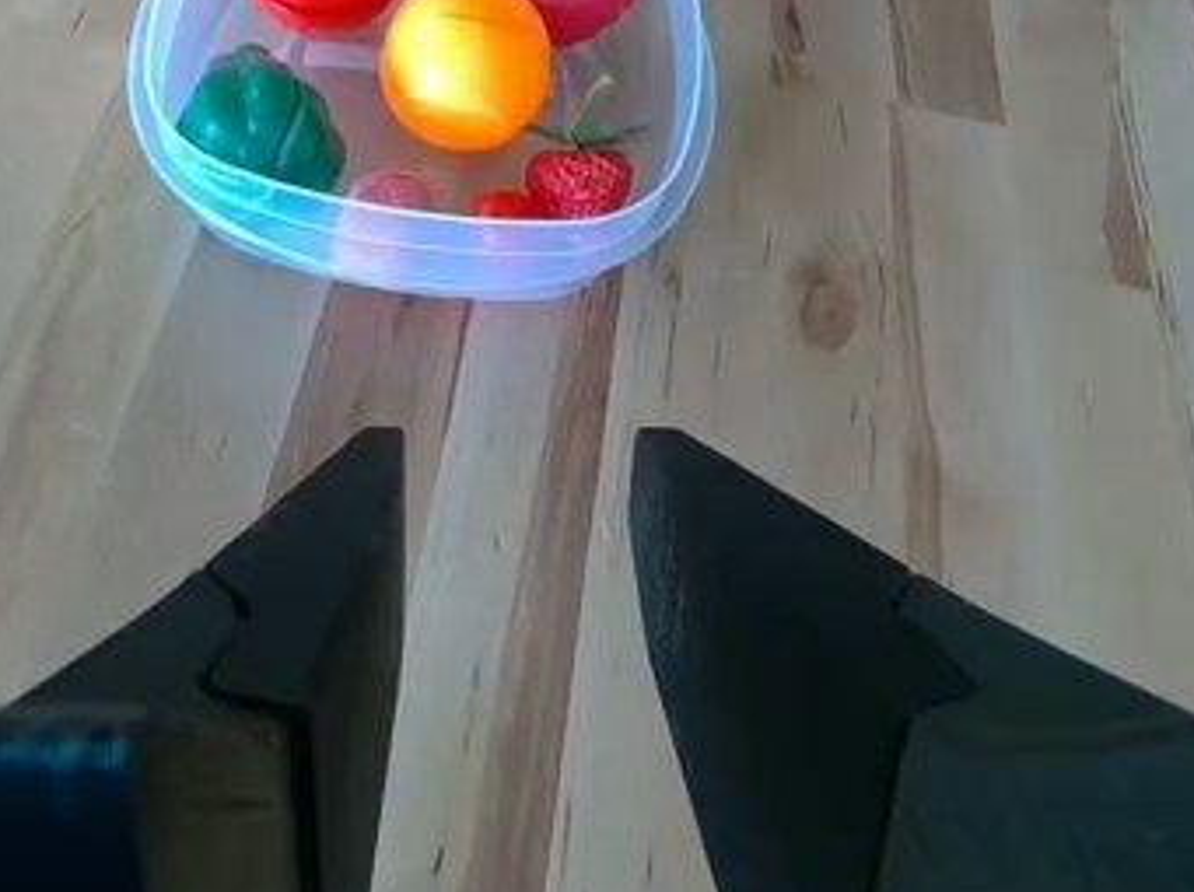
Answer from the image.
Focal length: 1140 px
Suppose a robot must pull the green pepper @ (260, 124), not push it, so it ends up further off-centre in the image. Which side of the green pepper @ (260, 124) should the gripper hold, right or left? left
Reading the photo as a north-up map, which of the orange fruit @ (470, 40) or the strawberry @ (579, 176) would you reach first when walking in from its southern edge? the strawberry
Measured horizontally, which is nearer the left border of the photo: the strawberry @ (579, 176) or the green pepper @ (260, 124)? the green pepper
